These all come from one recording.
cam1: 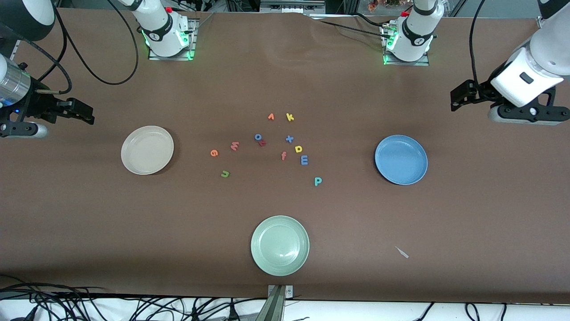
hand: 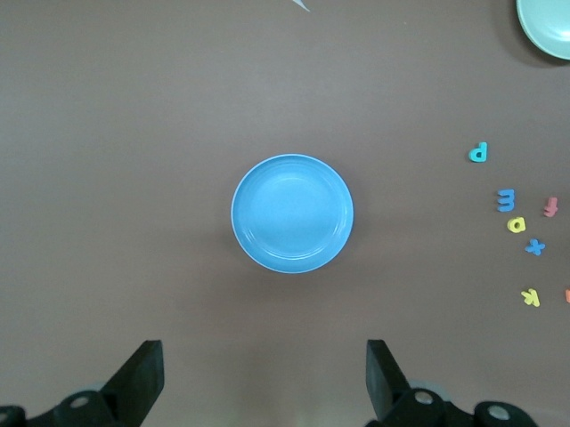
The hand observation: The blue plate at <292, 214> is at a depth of 580 mm.
